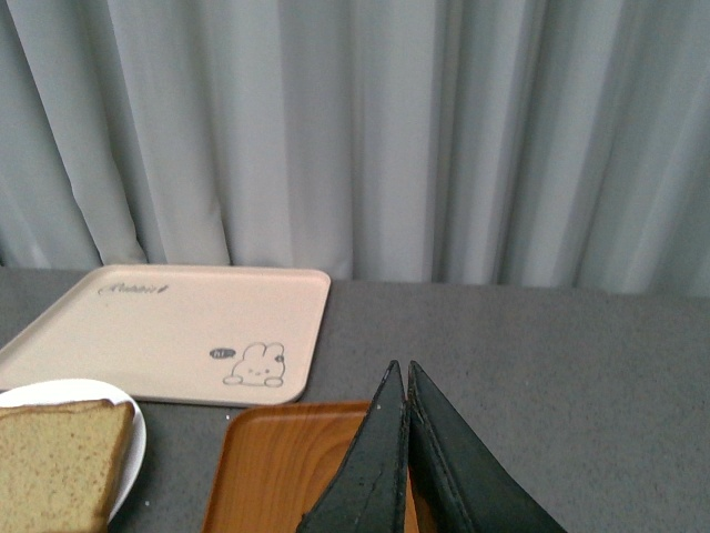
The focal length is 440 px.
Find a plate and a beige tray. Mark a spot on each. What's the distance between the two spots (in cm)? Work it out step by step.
Plate: at (58, 391), depth ≈ 44.0 cm
Beige tray: at (217, 335), depth ≈ 56.3 cm
Difference in the image plane ≈ 13.0 cm
Depth difference = 56.3 - 44.0 = 12.3 cm
Total distance = √(difference in the image plane² + depth difference²) = √(13.0² + 12.3²) = 17.9 cm
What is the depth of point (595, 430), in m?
0.433
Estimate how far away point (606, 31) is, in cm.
50.2
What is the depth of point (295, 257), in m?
0.657
